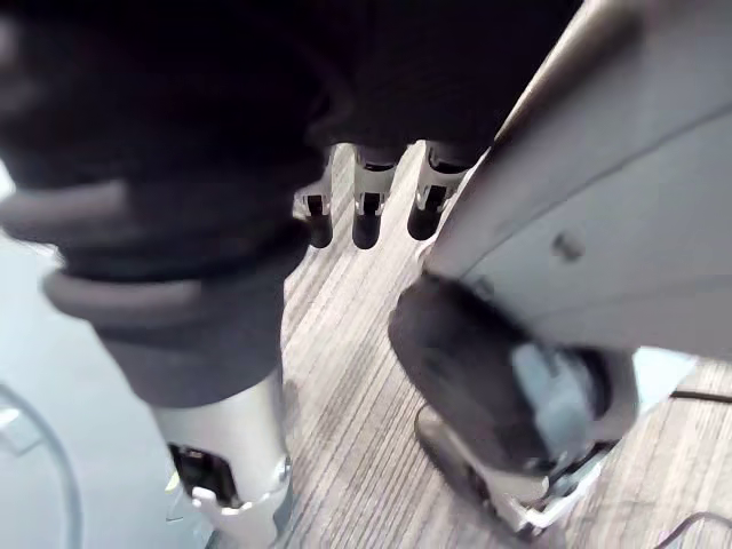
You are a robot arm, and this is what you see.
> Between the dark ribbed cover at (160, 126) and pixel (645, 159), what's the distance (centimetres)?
8.1 centimetres.
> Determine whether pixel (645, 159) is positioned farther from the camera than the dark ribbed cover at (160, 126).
Yes.
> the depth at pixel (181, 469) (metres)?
0.087 metres.
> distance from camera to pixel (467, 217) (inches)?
4.4 inches.
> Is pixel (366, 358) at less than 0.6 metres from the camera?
Yes.
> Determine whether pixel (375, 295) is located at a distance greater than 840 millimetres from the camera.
No.
